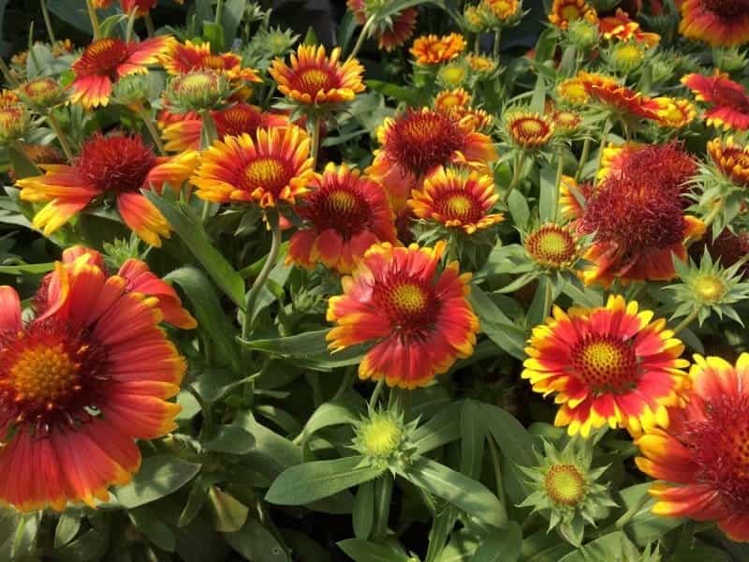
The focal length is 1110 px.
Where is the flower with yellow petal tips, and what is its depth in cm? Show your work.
Position in the image: (608, 367)
Edge pixels: (525, 350), (682, 382)
Size in the image = sqrt((682 - 525)^2 + (382 - 350)^2) = 160 px
Physical size ≈ 6.0 cm
Distance = focal length * physical size / size in the image = 1110 * 6.0 / 160 = 41.6 cm
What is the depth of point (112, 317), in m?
0.406
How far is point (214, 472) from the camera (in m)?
0.481
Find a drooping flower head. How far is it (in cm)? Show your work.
Position in the image: (109, 180)
Edge pixels: (21, 195), (191, 172)
Size in the image = sqrt((191 - 21)^2 + (195 - 172)^2) = 172 px
Physical size ≈ 7.4 cm
Distance = focal length * physical size / size in the image = 1110 * 7.4 / 172 = 47.8 cm
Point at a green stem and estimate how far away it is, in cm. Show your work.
Position in the image: (263, 272)
Edge pixels: (243, 338), (277, 213)
Size in the image = sqrt((277 - 243)^2 + (338 - 213)^2) = 130 px
Physical size ≈ 5.3 cm
Distance = focal length * physical size / size in the image = 1110 * 5.3 / 130 = 45.3 cm
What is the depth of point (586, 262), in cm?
45.5
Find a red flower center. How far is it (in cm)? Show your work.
Position in the image: (115, 163)
Edge pixels: (77, 162), (155, 164)
Size in the image = sqrt((155 - 77)^2 + (164 - 162)^2) = 78 px
Physical size ≈ 3.4 cm
Distance = focal length * physical size / size in the image = 1110 * 3.4 / 78 = 48.4 cm
